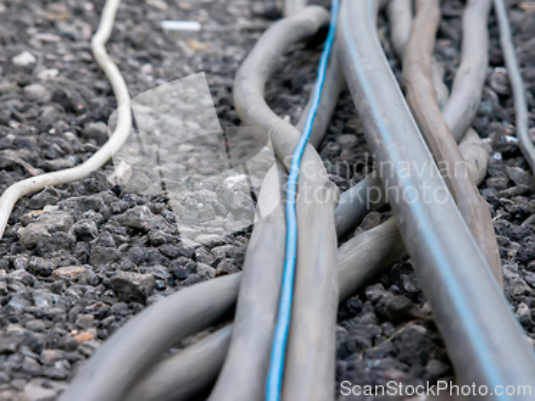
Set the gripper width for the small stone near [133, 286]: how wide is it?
0.016 m
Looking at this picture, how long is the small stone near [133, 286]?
0.025 m
